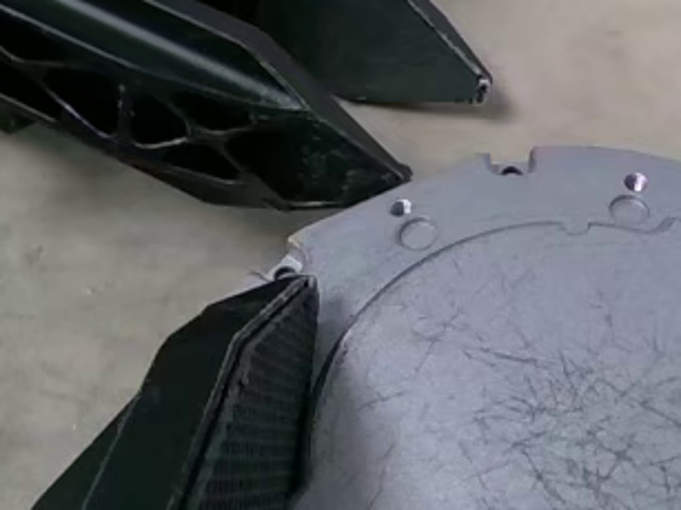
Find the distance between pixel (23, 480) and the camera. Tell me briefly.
From the lens, pixel (23, 480) is about 12.3 cm away.
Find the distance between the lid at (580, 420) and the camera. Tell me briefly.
From the lens, the lid at (580, 420) is about 8.8 cm away.
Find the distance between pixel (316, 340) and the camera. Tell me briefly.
From the lens, pixel (316, 340) is about 10.0 cm away.
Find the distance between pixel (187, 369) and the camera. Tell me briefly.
From the lens, pixel (187, 369) is about 7.9 cm away.
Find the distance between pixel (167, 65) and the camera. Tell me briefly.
From the lens, pixel (167, 65) is about 11.9 cm away.
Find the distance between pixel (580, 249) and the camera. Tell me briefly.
From the lens, pixel (580, 249) is about 10.2 cm away.
